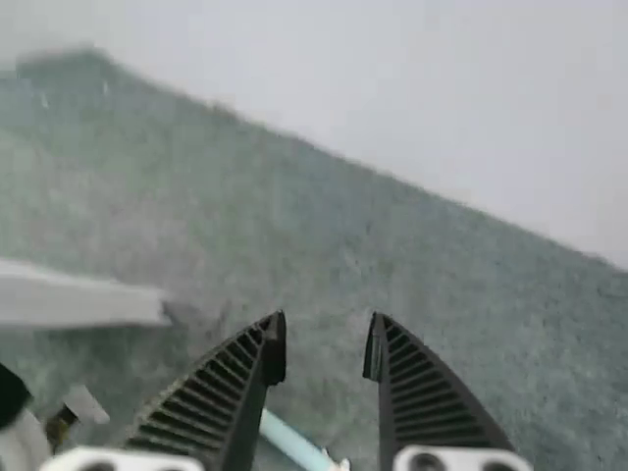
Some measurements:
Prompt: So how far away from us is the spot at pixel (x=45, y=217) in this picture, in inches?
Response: 16.4 inches

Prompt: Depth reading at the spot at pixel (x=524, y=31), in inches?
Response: 14.3 inches

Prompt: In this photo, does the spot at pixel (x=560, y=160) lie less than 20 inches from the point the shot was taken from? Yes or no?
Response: Yes

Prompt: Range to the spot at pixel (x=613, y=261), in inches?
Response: 18.2 inches

